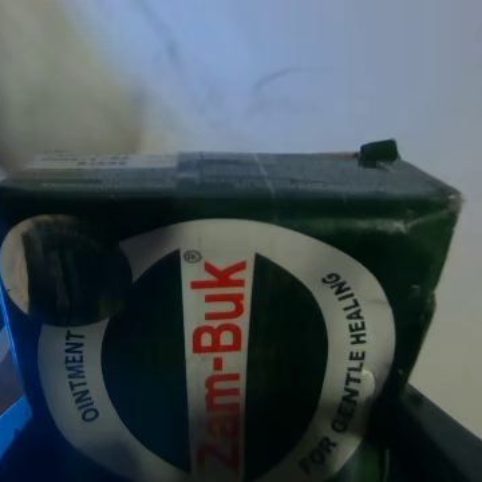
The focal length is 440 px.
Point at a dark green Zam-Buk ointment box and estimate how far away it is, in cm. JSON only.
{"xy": [218, 276], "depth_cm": 6.2}
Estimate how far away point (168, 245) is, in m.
0.060
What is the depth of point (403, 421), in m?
0.065
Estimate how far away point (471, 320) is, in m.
0.200
